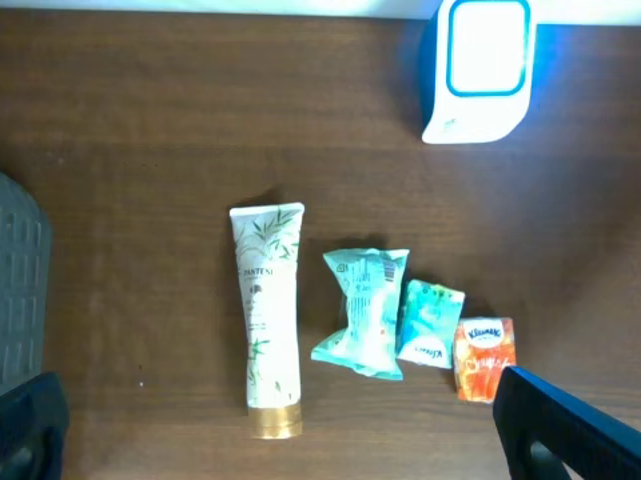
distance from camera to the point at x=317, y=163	18 inches
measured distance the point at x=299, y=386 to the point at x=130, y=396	7 inches
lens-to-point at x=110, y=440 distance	16 inches
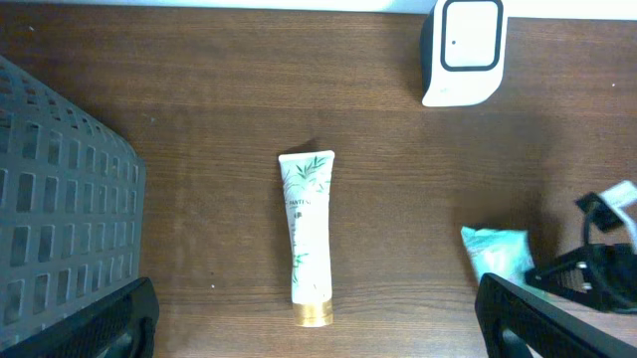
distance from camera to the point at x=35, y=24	18 inches
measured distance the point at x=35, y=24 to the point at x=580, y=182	32 inches
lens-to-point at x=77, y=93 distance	18 inches
